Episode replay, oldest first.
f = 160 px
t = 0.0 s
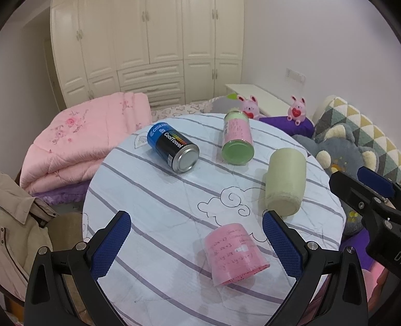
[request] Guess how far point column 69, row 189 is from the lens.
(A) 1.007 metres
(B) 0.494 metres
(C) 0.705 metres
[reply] C
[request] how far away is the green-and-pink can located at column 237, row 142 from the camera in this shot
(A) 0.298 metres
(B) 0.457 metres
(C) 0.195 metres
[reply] A
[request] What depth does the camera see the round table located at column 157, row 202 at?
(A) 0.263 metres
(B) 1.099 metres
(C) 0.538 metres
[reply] A
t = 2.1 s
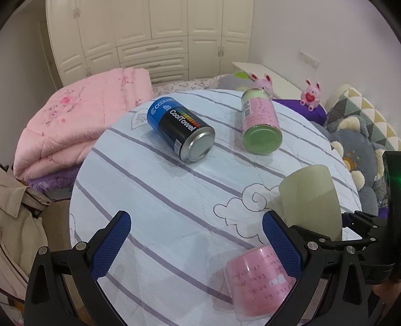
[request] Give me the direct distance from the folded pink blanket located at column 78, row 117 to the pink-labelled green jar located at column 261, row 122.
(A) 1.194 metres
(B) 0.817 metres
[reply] B
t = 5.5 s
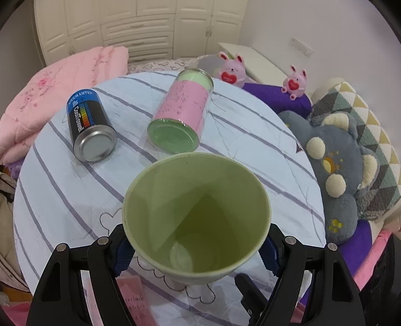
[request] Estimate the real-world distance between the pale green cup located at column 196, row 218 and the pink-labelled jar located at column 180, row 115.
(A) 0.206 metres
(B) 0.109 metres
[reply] B
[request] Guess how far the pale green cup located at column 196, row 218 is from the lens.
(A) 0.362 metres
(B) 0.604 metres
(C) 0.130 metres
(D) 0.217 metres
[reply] C
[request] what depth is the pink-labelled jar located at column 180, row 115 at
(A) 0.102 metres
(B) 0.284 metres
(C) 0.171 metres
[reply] C
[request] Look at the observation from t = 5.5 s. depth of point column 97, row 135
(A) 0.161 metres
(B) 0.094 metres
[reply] A
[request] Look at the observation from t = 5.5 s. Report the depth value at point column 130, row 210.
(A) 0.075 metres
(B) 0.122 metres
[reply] A
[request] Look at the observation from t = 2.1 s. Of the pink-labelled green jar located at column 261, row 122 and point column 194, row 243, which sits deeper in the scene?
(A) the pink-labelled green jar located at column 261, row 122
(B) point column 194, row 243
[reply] A
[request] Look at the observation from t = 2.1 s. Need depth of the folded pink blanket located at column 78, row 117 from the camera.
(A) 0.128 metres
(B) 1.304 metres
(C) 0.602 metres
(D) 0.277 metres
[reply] C
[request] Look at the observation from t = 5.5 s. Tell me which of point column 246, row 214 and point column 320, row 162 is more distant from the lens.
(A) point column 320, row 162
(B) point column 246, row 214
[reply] A
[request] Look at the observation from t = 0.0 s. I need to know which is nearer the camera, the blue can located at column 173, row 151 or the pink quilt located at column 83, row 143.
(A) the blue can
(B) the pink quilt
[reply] A
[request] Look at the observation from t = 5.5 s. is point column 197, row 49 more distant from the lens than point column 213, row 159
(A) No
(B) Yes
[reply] B
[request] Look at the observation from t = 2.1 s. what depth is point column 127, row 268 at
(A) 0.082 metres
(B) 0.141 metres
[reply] B
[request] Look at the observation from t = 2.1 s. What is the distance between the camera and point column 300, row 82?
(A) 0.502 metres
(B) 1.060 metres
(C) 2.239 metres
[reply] B
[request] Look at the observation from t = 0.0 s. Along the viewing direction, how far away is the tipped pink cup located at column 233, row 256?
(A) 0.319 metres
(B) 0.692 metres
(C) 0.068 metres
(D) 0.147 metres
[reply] D
